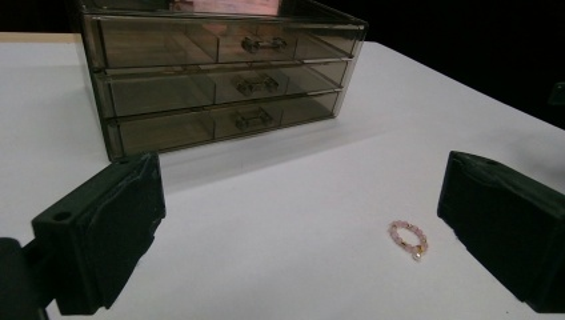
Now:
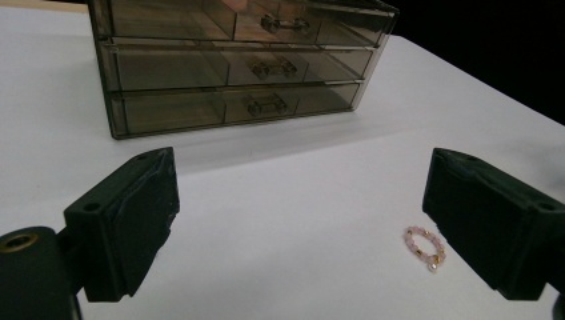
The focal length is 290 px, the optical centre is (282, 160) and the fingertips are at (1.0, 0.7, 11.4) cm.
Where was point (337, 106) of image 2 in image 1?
[320, 114]
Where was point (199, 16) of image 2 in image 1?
[185, 44]
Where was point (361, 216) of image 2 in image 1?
[349, 216]
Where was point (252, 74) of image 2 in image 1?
[237, 91]
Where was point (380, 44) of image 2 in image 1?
[354, 55]
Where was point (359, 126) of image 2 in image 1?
[341, 131]
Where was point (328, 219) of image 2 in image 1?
[318, 221]
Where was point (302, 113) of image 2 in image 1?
[287, 123]
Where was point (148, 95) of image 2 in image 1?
[141, 119]
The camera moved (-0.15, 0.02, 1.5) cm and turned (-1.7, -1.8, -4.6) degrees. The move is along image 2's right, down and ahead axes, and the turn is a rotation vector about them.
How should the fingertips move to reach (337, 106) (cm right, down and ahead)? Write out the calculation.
In image 1: (320, 114)
Lens distortion: small
With the camera's turn undone = (320, 114) rotated by (1.7, 1.8, 4.6) degrees = (333, 109)
Disparity in x = 333 − 337 = -4 px, too small to triangulate
Depth ≈ 29.8 cm
Right of the camera = (x − centre x) × depth ÷ focal length = (337 − 282) × 29.8 ÷ 290 = 5.7 cm
Down from the camera = (y − centre y) × depth ÷ focal length = (106 − 160) × 29.8 ÷ 290 = -5.5 cm
Offset = (right, down, depth) − fingertips = (5.7, -5.5, 29.8) − (1.0, 0.7, 11.4) = (4.7, -6.2, 18.4) cm
Would closing now pinch that exact spot? no
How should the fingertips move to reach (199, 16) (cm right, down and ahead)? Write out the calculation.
In image 1: (185, 44)
Lens distortion: small
With the camera's turn undone = (185, 44) rotated by (1.7, 1.8, 4.6) degrees = (204, 28)
Disparity in y = 28 − 16 = 12 px
Pixels from centre = 28 − 160 = -132 px
Depth = (focal length × move down − pixels from centre × move ahead) ÷ disparity = (290 × 0.02 − (-132) × 1.5) ÷ 12 = (5.8 − (-198)) ÷ 12 = 203.8 ÷ 12 = 17.0 cm
Right of the camera = (x − centre x) × depth ÷ focal length = (199 − 282) × 17.0 ÷ 290 = -4.9 cm
Down from the camera = (y − centre y) × depth ÷ focal length = (16 − 160) × 17.0 ÷ 290 = -8.4 cm
Offset = (right, down, depth) − fingertips = (-4.9, -8.4, 17.0) − (1.0, 0.7, 11.4) = (-5.9, -9.1, 5.6) cm
Would closing now pinch that exact spot? no
